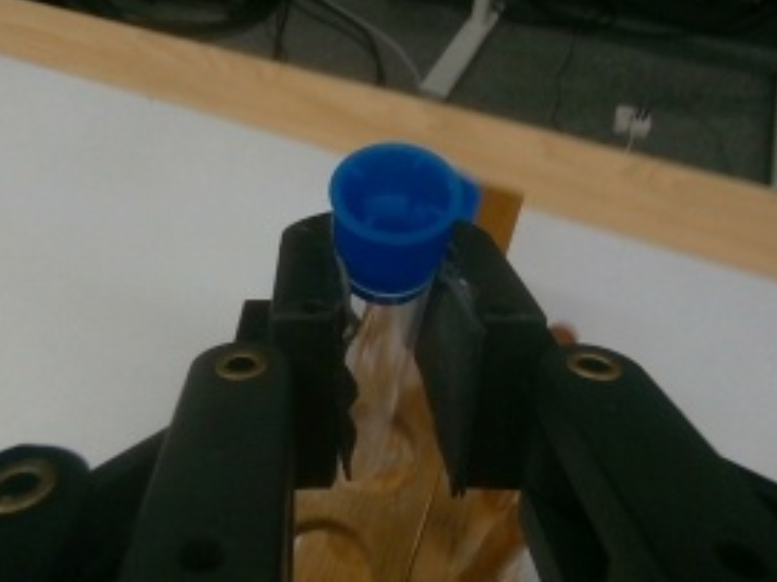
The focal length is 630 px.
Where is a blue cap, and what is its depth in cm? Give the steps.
Location: (401, 197)
Edges: (348, 278), (430, 153)
Apparent size = sqrt((430 - 348)**2 + (278 - 153)**2) = 149 px
Real size ~ 2.1 cm
Distance = focal length * real size / apparent size = 630 * 2.1 / 149 = 8.9 cm
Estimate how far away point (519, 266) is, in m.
0.300
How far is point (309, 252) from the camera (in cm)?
9.2
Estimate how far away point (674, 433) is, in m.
0.059
